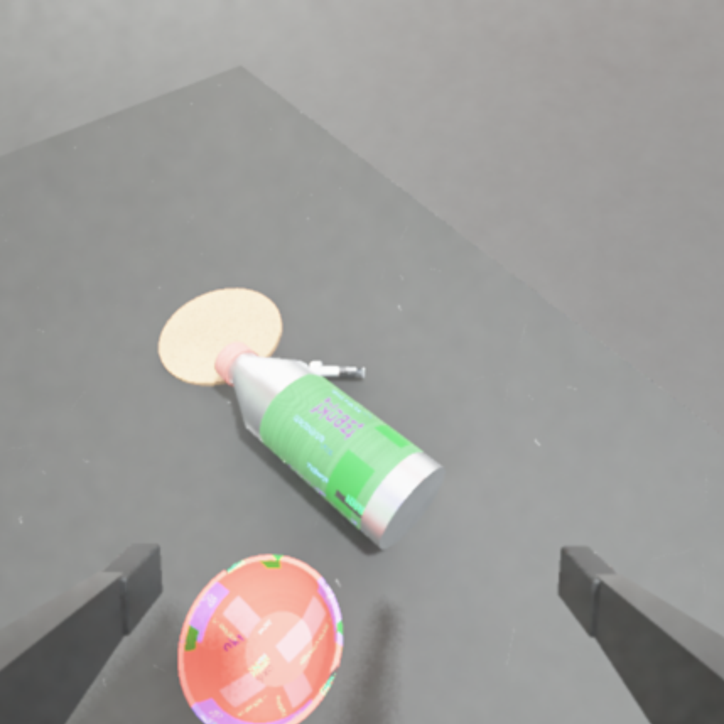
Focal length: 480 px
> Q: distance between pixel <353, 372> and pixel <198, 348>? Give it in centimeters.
13.5
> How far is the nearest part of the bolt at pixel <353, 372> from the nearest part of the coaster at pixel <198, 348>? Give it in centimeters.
4.1
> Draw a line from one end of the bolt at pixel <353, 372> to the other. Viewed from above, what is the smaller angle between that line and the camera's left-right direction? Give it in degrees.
5
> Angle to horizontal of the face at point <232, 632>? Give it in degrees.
53
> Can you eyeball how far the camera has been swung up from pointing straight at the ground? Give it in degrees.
38
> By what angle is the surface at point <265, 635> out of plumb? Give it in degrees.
90
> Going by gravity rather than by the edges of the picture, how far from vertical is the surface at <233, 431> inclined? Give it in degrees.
90
